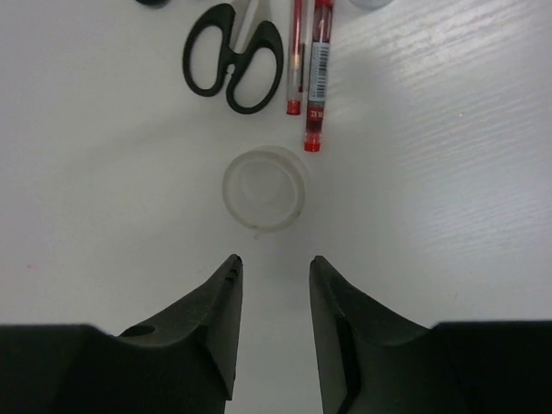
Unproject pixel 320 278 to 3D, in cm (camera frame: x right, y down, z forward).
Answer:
(1.5, 2.4, 11.8)

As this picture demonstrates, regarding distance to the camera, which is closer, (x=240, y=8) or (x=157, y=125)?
(x=240, y=8)

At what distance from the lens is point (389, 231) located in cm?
21.6

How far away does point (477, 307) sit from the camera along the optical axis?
21.9 centimetres

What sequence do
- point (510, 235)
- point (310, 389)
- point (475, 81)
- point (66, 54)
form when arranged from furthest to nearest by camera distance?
point (310, 389), point (66, 54), point (510, 235), point (475, 81)

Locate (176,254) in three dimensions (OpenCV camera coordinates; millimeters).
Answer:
(-71, 34, 257)

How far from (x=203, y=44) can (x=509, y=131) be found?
0.570 ft

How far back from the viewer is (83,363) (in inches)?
1.47

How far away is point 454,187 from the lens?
0.653ft

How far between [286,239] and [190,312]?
15.0cm

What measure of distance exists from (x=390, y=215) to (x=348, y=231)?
0.028m

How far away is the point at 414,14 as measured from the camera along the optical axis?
17.7 cm

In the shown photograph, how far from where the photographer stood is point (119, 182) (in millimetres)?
248

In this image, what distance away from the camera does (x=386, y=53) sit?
0.608 feet

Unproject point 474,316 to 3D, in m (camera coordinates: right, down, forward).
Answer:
(0.125, 0.069, 0.222)

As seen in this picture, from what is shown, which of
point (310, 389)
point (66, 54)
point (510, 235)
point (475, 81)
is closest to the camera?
point (475, 81)

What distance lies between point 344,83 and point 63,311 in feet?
0.951

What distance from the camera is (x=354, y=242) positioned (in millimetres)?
224

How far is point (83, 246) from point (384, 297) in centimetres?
22.5

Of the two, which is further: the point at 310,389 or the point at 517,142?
the point at 310,389

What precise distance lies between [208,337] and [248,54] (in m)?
0.162

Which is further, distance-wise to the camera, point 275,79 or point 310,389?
point 310,389

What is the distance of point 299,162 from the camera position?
0.214 m
